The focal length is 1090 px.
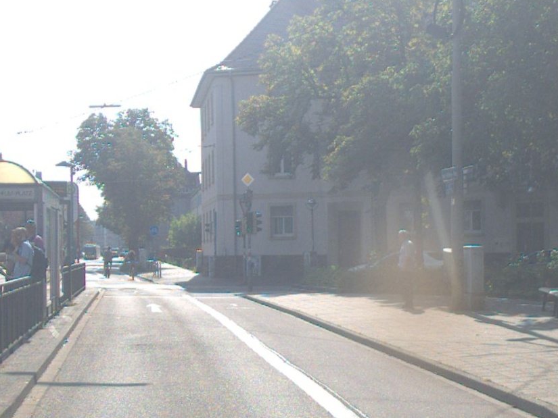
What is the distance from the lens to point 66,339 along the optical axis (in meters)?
18.1

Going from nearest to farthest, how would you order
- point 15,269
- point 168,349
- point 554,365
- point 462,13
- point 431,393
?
point 431,393
point 554,365
point 168,349
point 15,269
point 462,13

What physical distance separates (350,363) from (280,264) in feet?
139

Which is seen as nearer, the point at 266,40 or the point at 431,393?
the point at 431,393

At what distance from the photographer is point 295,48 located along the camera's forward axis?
47.5 m

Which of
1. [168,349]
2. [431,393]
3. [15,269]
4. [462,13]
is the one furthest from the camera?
[462,13]

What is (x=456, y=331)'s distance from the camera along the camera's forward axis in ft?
60.0

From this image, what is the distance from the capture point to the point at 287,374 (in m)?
13.5

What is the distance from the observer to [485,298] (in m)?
26.5

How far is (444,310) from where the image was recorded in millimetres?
23149

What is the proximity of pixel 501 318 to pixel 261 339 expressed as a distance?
15.8ft

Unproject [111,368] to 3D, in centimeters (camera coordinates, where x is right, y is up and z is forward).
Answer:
(-216, -197, 1413)

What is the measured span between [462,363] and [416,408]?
10.2ft

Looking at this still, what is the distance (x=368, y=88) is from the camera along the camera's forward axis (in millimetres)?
38066

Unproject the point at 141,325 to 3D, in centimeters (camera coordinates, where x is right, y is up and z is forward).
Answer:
(-275, -223, 2178)

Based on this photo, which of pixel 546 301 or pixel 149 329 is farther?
pixel 546 301

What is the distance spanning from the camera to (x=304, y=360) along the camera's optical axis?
15.3 m

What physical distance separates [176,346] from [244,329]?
3757mm

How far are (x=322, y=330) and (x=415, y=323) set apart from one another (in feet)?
5.89

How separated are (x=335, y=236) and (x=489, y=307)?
3263cm

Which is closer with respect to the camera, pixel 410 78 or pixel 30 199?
pixel 30 199

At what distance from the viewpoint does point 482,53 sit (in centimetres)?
2895

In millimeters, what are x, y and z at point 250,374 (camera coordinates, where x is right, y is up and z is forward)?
(-351, -1968, 13549)
